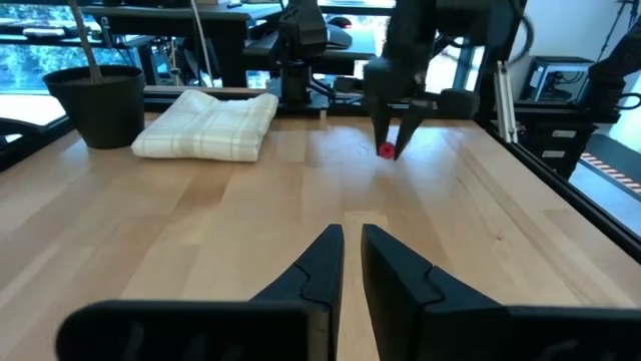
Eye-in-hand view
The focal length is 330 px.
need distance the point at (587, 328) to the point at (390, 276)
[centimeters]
4.2

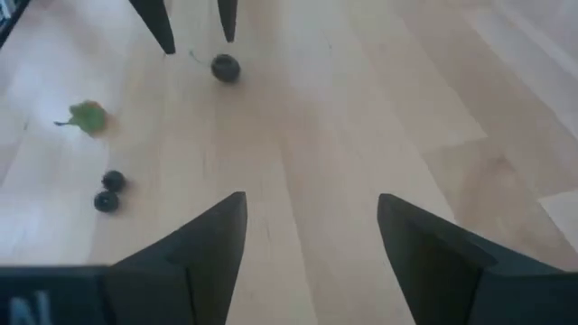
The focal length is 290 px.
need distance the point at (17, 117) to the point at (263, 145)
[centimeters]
26.5

